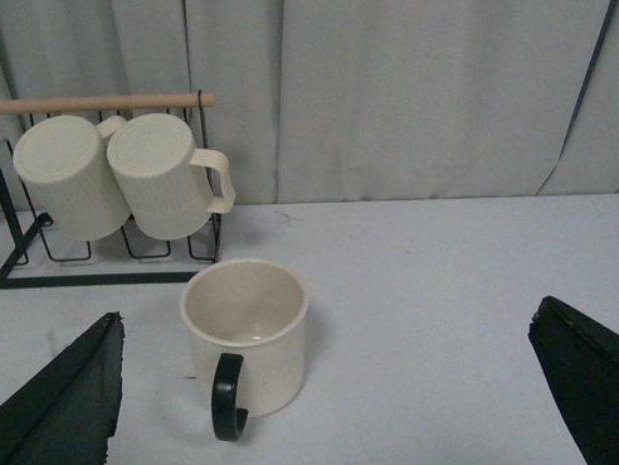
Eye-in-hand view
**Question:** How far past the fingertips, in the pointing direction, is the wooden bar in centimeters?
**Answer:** 39 cm

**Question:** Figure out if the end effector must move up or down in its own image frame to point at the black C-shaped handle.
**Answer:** down

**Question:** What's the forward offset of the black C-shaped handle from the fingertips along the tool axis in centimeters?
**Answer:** 14 cm

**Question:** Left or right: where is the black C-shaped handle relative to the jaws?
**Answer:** left

